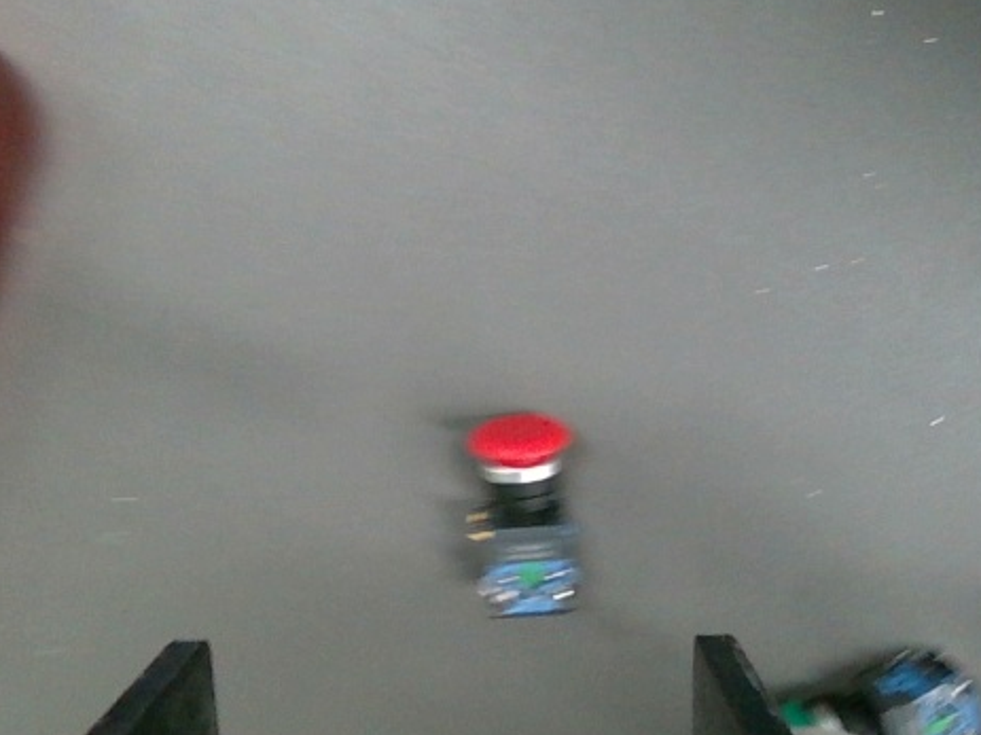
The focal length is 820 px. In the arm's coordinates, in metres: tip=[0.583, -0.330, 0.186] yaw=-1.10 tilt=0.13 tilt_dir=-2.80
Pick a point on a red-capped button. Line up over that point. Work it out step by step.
Red-capped button: pixel (528, 437)
Spot straight below the gripper: (489, 452)
Error right in the picture ~ 0.016 m
Error up in the picture ~ 0.004 m
Picture right, in the arm's axes = (cos(yaw), sin(yaw)) = (cos(-1.10), sin(-1.10)) = (0.454, -0.891)
Picture up, in the arm's axes = (-sin(yaw), cos(yaw)) = (0.891, 0.454)
Move = error right * picture right + error up * picture up = 0.016 * (0.454, -0.891) + 0.004 * (0.891, 0.454) = (0.011, -0.012) m
New position = tip + move = (0.583, -0.330) + (0.011, -0.012) = (0.594, -0.342) m
Distance to move = sqrt(0.011**2 + (-0.012)**2) = 0.016 m
Lined up before the move (within 0.02 m)? 0.016 < 0.02, so yes
